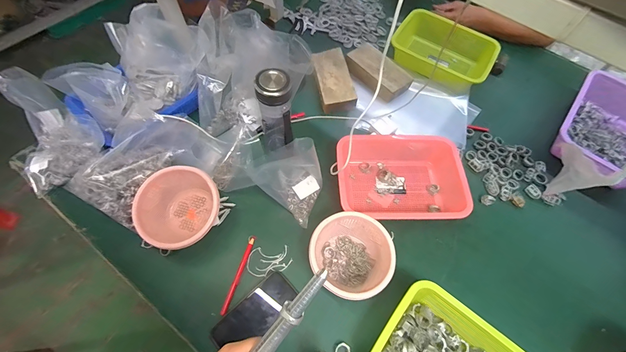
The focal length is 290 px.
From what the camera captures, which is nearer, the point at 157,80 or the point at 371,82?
the point at 157,80

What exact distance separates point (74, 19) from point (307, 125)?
5.334ft

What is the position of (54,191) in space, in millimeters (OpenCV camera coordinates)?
(-524, 32, 584)

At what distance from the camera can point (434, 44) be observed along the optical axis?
855 mm

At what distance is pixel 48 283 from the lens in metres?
1.10

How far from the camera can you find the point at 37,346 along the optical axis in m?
1.02

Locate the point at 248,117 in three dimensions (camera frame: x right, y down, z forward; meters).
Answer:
(-0.149, -0.136, 0.670)

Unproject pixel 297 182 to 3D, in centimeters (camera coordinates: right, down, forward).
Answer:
(-3.3, 1.4, 62.0)

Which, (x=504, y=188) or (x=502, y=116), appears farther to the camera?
(x=502, y=116)

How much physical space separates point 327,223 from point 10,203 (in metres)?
1.43

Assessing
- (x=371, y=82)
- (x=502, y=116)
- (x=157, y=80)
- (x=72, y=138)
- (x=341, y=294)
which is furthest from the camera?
(x=502, y=116)

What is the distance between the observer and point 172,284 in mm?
543

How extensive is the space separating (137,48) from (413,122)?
2.172 ft

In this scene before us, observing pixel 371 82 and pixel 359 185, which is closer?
pixel 359 185

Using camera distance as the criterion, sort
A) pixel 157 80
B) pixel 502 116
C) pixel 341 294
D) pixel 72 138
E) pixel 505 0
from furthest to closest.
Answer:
pixel 502 116 > pixel 157 80 > pixel 72 138 > pixel 341 294 > pixel 505 0

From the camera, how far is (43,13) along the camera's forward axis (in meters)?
1.47

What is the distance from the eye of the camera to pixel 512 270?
61.2cm

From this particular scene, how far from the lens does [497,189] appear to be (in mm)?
651

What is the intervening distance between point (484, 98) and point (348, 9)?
558 millimetres

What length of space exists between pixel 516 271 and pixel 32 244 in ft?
5.45

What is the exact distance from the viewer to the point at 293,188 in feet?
2.01

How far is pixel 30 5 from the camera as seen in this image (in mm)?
1542

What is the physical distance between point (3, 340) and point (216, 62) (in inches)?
50.41
